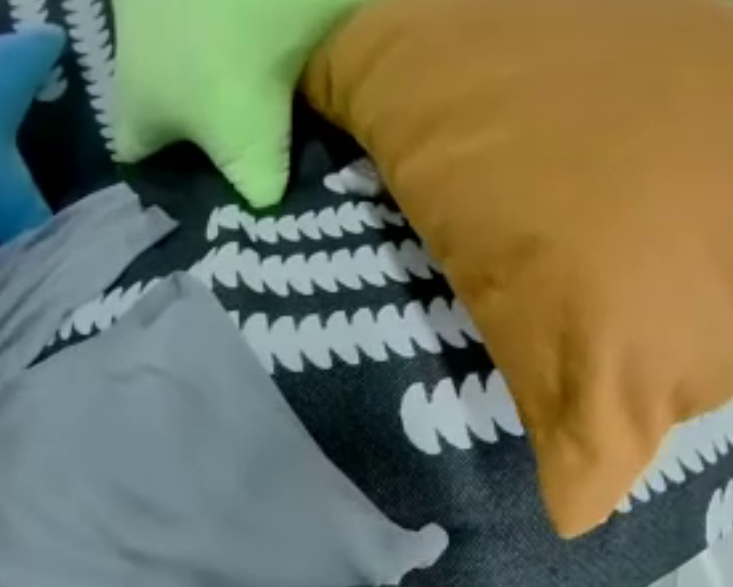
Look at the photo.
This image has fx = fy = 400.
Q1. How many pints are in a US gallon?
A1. Eight pints

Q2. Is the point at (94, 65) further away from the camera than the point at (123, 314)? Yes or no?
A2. yes

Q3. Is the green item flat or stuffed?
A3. Stuffed and puffy

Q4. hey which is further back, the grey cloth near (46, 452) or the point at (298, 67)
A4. point at (298, 67)

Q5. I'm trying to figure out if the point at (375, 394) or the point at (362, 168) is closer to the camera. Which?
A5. point at (375, 394)

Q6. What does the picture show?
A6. Orange, green, grey and blue cushions or fabric items lie on a dark surface with a white leaf-like pattern.

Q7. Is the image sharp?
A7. No, it looks somewhat soft and blurry, with little fine detail.

